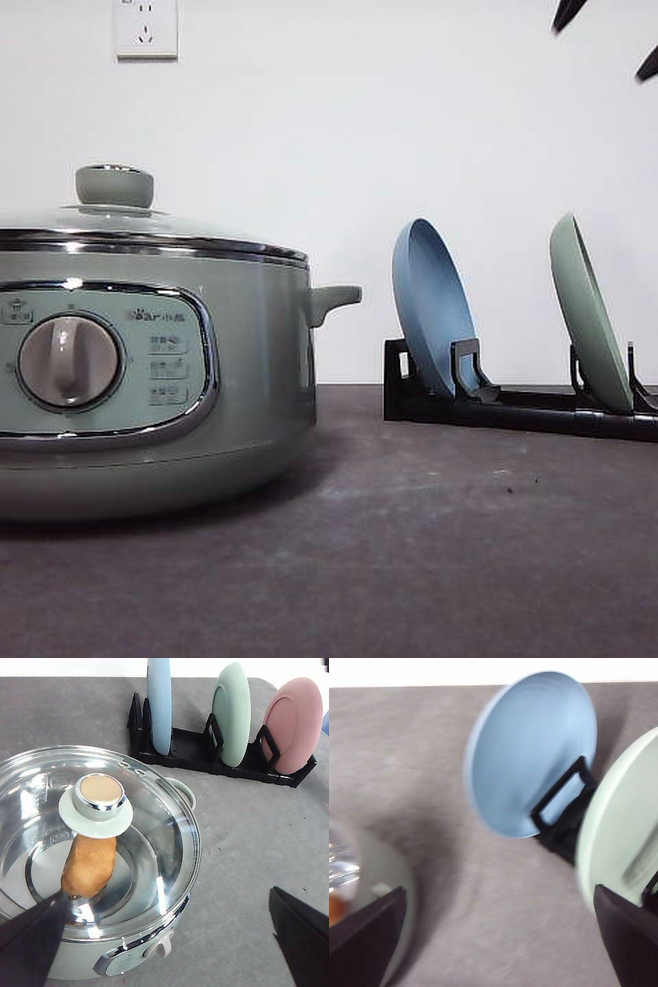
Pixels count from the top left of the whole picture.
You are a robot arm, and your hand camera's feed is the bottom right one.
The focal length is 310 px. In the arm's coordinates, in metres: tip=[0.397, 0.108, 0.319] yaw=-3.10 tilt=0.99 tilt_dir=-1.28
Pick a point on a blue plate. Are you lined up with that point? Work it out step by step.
Blue plate: at (531, 754)
Spot straight below the gripper: (587, 979)
Offset right in the image: about -0.019 m
Offset up in the image: about 0.246 m
Image right, in the arm's axes = (cos(yaw), sin(yaw)) = (cos(-3.10), sin(-3.10)) = (-0.999, -0.042)
Image up, in the arm's axes = (-sin(yaw), cos(yaw)) = (0.042, -0.999)
Move = offset right * image right + offset up * image up = -0.019 * (-0.999, -0.042) + 0.246 * (0.042, -0.999) = (0.029, -0.245) m
Target = tip + move = (0.397, 0.108) + (0.029, -0.245) = (0.426, -0.137) m
Length of the move = sqrt(0.029^2 + (-0.245)^2) = 0.247 m
Lined up (within 0.02 m)? 0.247 >= 0.02, so no
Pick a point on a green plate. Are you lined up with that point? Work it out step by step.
Green plate: at (644, 815)
Spot straight below the gripper: (587, 979)
Offset right in the image: about 0.091 m
Offset up in the image: about 0.141 m
Image right, in the arm's axes = (cos(yaw), sin(yaw)) = (cos(-3.10), sin(-3.10)) = (-0.999, -0.042)
Image up, in the arm's axes = (-sin(yaw), cos(yaw)) = (0.042, -0.999)
Move = offset right * image right + offset up * image up = 0.091 * (-0.999, -0.042) + 0.141 * (0.042, -0.999) = (-0.085, -0.145) m
Target = tip + move = (0.397, 0.108) + (-0.085, -0.145) = (0.312, -0.037) m
Length of the move = sqrt((-0.085)^2 + (-0.145)^2) = 0.168 m
Lined up (within 0.02 m)? 0.168 >= 0.02, so no
